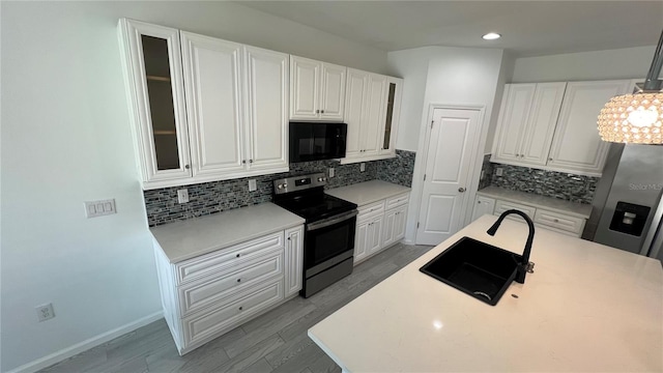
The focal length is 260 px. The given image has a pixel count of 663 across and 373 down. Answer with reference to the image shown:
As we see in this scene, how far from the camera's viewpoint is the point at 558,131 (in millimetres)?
3047

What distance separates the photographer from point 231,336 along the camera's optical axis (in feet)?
7.04

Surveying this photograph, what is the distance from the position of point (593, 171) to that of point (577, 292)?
2.29 meters

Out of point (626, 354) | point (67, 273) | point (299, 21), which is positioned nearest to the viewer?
point (626, 354)

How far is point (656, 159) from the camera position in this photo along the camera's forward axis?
221 centimetres

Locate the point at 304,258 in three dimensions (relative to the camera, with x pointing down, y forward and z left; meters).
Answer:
(0.69, 2.49, 0.26)

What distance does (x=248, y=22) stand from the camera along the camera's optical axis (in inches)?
87.2

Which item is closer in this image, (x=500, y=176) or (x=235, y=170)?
(x=235, y=170)

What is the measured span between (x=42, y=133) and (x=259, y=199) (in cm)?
155

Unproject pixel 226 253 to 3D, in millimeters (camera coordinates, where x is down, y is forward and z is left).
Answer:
(498, 1926, 784)

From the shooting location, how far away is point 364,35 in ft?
9.34

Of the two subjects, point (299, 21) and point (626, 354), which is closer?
point (626, 354)

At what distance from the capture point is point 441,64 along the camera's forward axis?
315 centimetres

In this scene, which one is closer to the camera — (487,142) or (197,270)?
(197,270)

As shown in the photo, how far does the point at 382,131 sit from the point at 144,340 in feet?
10.6

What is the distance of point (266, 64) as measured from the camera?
2.13 metres

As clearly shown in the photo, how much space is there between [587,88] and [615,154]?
2.53 feet

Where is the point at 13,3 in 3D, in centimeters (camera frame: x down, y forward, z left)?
(-99, 140, 172)

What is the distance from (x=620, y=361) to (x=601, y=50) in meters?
3.36

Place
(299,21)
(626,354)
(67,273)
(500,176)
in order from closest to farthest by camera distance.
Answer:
(626,354)
(67,273)
(299,21)
(500,176)

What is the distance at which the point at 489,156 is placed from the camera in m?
3.54

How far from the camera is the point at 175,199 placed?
83.7 inches

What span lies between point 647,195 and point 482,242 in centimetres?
176
